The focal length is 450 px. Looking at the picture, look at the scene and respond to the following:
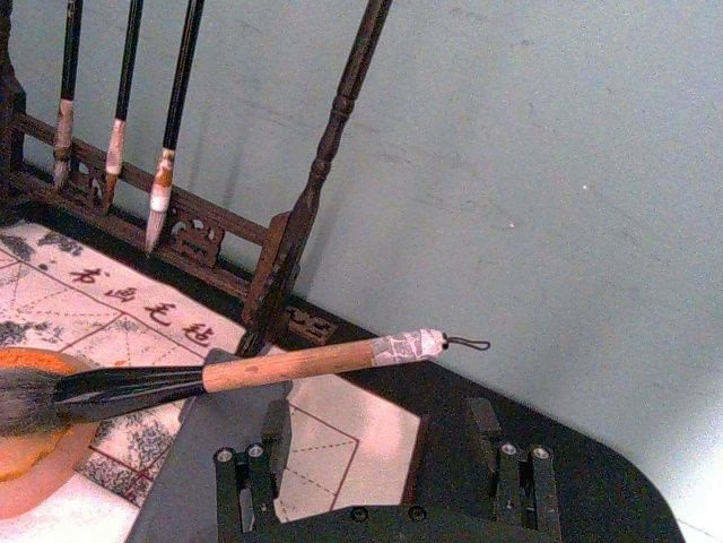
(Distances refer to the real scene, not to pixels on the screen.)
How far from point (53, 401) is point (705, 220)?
45.2cm

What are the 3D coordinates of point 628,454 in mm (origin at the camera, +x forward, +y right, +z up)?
(433, 265, -179)

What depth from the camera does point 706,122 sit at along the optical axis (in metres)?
0.32

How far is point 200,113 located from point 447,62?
0.24m

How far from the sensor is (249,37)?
0.39 meters

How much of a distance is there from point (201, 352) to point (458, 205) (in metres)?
0.25

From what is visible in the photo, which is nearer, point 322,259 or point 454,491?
point 454,491

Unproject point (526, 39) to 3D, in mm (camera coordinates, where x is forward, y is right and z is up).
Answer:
(334, 127, 176)

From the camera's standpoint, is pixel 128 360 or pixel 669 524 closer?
pixel 128 360

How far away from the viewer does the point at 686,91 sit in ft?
1.05

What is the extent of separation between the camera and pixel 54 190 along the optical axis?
33.5 centimetres

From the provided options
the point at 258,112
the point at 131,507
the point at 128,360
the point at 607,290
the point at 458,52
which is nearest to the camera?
the point at 131,507

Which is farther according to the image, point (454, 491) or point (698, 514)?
point (698, 514)

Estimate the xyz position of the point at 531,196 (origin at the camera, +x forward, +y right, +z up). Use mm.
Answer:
(374, 145, 64)

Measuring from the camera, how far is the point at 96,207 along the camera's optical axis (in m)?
0.34

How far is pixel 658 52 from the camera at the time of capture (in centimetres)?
31.5

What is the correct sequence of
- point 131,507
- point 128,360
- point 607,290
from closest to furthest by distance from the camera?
point 131,507 < point 128,360 < point 607,290

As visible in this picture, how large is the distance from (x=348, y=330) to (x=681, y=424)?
12.75 inches

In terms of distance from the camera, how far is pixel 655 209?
0.35 meters

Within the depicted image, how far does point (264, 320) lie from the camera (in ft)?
1.04

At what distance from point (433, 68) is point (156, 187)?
0.763ft

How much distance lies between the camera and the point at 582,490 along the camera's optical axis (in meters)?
0.36

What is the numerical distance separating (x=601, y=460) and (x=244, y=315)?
13.63 inches
